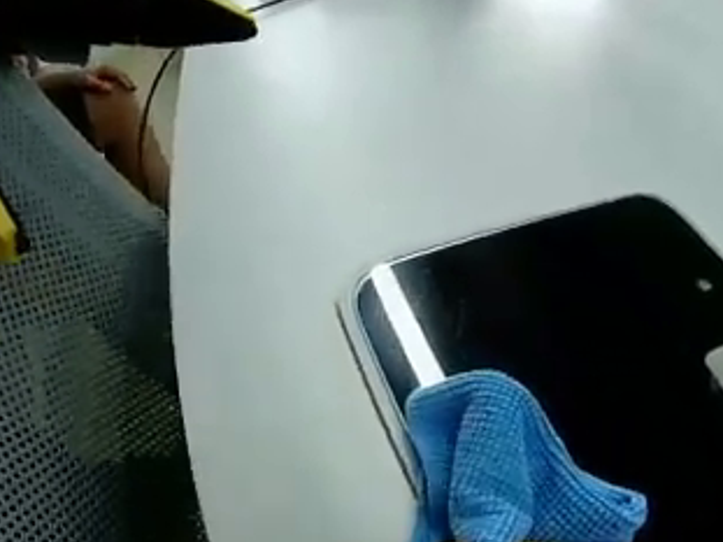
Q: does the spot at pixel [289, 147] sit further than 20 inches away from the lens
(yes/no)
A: no
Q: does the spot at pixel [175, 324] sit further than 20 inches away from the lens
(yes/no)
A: no
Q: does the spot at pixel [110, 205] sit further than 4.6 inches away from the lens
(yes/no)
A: yes
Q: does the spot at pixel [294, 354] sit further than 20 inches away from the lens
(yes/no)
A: no
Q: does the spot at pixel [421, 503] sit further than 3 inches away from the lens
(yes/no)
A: yes
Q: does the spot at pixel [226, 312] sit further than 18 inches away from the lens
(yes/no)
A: no
